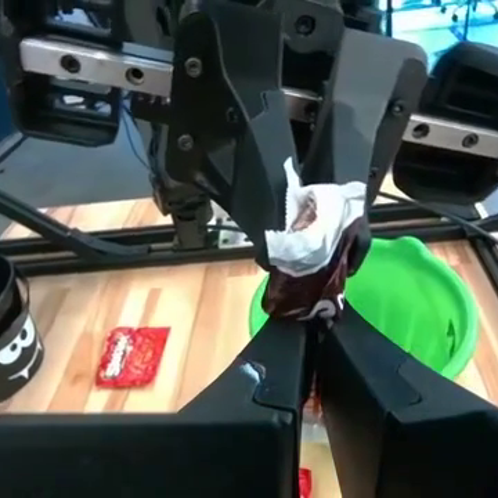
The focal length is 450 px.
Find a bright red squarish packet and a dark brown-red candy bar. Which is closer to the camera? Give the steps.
Bright red squarish packet: at (133, 345), depth ≈ 51.4 cm
Dark brown-red candy bar: at (302, 298), depth ≈ 9.2 cm
Comparison: 9.2 < 51.4
Closer: dark brown-red candy bar
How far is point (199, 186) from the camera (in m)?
0.15
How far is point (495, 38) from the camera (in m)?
3.70
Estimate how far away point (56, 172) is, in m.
2.81
